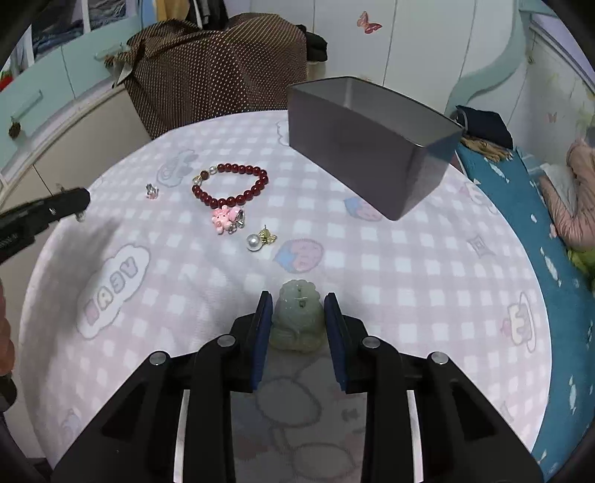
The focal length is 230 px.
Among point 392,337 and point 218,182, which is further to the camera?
point 218,182

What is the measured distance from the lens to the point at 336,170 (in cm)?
19.2

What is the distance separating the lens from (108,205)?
192mm

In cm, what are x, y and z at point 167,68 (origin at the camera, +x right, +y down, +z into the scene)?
(-39.6, -53.2, 46.4)

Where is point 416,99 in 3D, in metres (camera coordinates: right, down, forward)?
(0.644, -0.771, 0.942)

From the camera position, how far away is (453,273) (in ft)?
0.46

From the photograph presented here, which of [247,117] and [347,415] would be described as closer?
[347,415]

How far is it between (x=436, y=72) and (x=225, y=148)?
1226 mm

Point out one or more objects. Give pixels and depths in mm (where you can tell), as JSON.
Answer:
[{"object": "open grey metal tin", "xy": [357, 148], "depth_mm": 158}, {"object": "red bead bracelet", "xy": [231, 185]}, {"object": "pink bear charm", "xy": [222, 219], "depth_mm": 164}, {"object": "blue cover", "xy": [521, 208]}, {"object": "small silver charm", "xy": [151, 191], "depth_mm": 196}, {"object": "pale green jade pendant", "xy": [298, 320], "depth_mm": 115}]

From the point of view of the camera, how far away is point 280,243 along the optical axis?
15.8cm

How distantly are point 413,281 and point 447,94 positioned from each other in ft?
4.24

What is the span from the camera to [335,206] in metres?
0.18

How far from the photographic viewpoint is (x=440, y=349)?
4.31 inches

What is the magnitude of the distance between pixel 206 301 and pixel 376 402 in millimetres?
115

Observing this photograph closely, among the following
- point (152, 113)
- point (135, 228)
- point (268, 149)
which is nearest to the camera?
point (135, 228)

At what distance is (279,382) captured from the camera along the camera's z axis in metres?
0.10

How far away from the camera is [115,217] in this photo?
0.591ft

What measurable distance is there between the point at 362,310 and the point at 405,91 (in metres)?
1.29
